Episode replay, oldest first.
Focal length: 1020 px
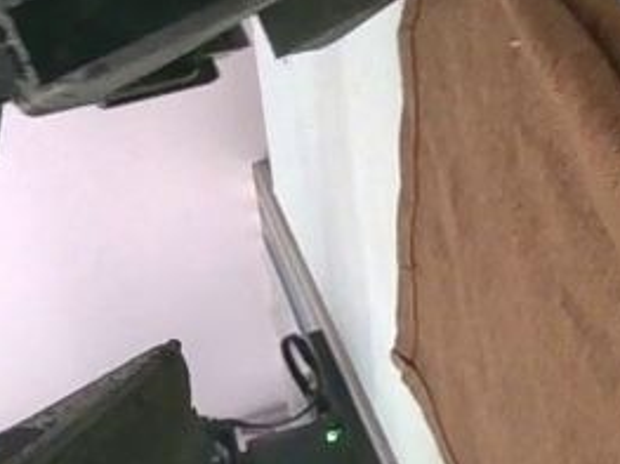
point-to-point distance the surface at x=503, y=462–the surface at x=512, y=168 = 118mm
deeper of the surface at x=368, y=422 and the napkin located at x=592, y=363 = The surface at x=368, y=422
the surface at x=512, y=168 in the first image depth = 277mm
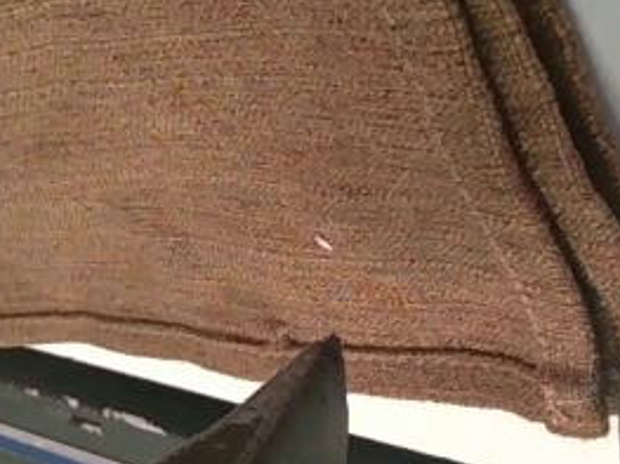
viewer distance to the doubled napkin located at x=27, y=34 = 158mm
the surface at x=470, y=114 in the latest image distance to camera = 118mm
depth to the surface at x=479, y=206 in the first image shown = 311mm
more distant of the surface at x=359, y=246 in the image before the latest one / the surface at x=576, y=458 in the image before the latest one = The surface at x=359, y=246 in the image before the latest one
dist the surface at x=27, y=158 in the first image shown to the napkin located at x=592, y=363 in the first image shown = 658mm
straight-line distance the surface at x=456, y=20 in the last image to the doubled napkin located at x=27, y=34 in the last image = 75mm
